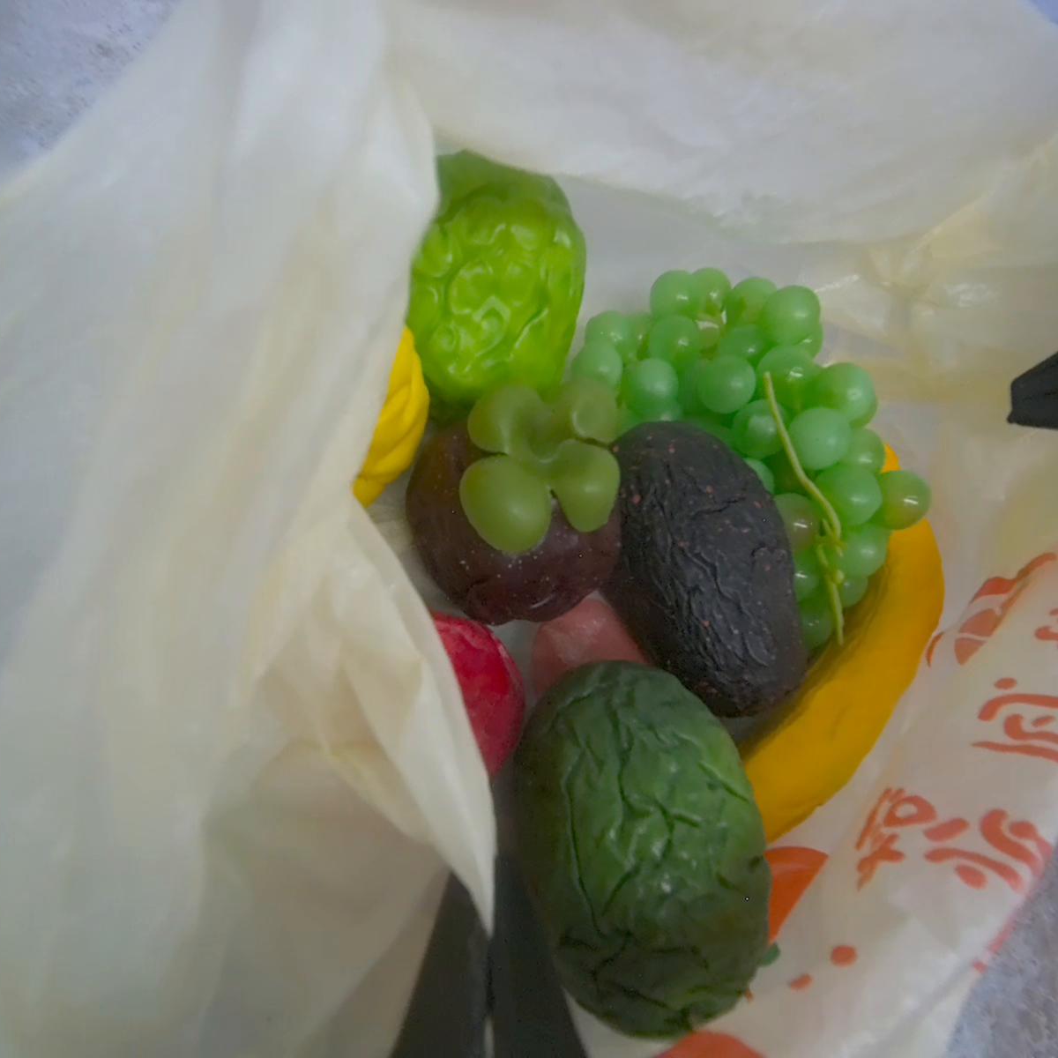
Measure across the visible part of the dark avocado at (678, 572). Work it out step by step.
Real size ≈ 4.7 cm
Endpoints: (607, 584), (790, 555)
Size in the image = √((790 − 607)² + (584 − 555)²) = 185 px
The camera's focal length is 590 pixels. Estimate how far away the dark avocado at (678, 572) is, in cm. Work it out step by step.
Depth = focal length × real size / size in the image = 590 × 4.7 / 185 = 15.0 cm
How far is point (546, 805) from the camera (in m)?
0.109
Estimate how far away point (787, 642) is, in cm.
14.6
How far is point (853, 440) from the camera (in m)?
0.177
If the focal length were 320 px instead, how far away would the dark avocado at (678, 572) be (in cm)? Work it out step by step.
Depth = focal length × real size / size in the image = 320 × 4.7 / 185 = 8.1 cm
